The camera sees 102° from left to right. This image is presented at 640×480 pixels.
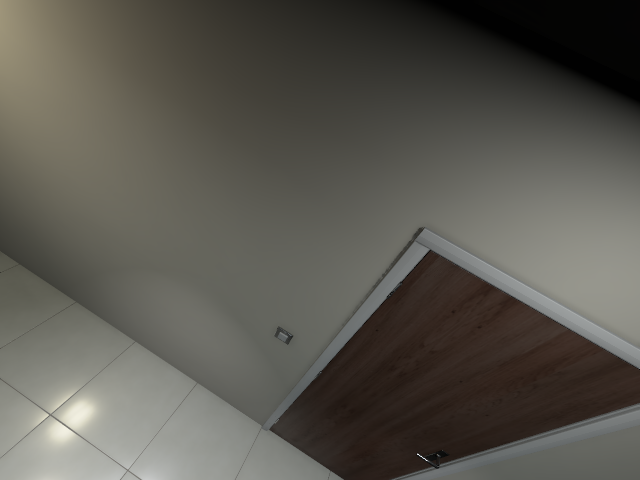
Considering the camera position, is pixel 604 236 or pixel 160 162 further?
pixel 160 162

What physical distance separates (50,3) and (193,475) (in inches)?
95.27

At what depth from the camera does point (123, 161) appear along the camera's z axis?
109.2 cm

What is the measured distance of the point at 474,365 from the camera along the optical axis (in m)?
0.95

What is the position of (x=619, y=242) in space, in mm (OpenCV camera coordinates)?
(702, 6, 610)

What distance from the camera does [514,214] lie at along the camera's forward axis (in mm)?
660

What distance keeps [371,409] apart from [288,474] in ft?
3.46

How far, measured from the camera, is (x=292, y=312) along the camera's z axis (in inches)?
46.38

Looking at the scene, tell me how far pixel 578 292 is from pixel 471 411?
686mm

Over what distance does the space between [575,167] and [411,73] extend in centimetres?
41.7

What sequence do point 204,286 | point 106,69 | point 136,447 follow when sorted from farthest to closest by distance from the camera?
point 136,447 > point 204,286 > point 106,69

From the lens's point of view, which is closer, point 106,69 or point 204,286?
point 106,69

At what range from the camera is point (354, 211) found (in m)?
0.82

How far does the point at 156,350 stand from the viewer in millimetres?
2011

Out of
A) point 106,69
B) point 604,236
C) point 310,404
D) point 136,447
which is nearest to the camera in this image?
point 604,236

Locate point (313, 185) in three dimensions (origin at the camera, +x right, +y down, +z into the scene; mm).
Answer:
(-21, -173, 826)

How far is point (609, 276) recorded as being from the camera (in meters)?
0.65

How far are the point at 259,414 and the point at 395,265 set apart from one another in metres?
1.73

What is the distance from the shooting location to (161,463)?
1.65 meters

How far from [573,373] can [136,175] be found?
1751mm

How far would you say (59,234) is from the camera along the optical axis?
163.9cm

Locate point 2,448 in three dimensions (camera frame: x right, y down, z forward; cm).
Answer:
(-178.6, 117.3, 146.2)

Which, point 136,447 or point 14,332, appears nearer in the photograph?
point 136,447
